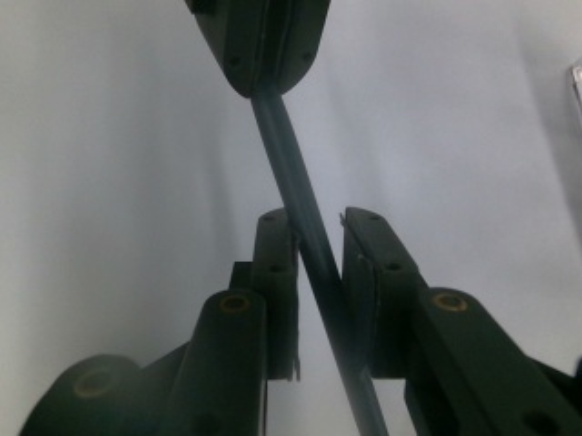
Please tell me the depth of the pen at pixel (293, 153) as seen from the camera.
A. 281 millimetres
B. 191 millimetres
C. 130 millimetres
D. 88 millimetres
D. 88 millimetres
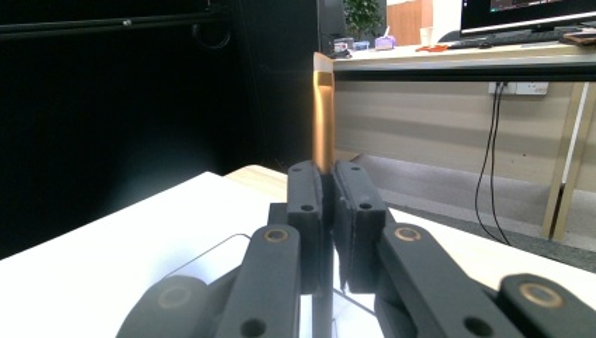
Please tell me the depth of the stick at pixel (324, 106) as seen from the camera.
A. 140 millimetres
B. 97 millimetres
B. 97 millimetres
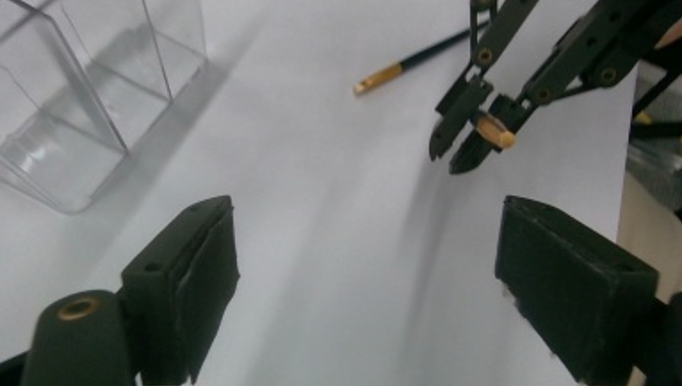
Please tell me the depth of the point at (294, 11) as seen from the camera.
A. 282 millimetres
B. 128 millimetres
A. 282 millimetres
